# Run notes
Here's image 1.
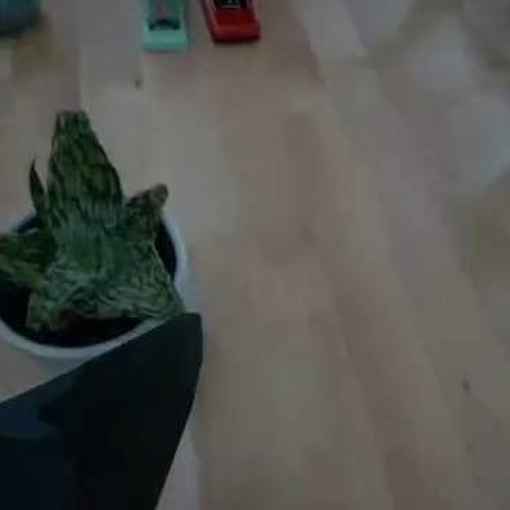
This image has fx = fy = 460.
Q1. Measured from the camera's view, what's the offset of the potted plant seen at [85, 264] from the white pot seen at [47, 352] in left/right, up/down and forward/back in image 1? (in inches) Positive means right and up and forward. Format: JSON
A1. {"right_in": 0.6, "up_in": 1.2, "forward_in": -0.2}

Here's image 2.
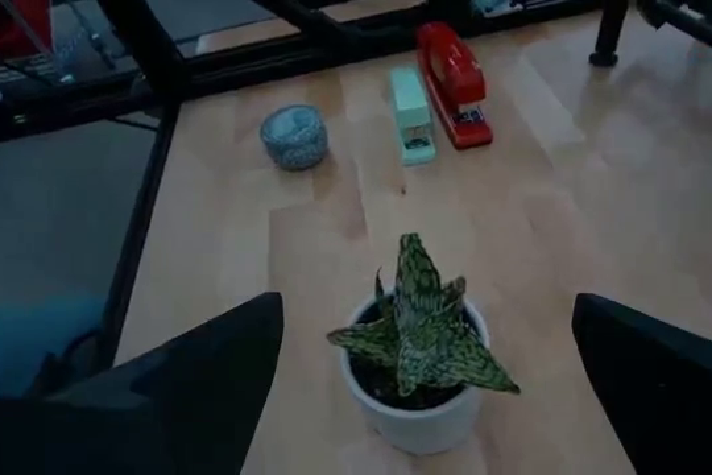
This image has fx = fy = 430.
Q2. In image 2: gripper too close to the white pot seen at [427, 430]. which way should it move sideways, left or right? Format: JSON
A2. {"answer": "left"}

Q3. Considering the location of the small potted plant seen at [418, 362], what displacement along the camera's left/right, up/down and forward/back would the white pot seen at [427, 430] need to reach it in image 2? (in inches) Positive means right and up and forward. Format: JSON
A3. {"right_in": -0.3, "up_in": 1.6, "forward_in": -0.9}

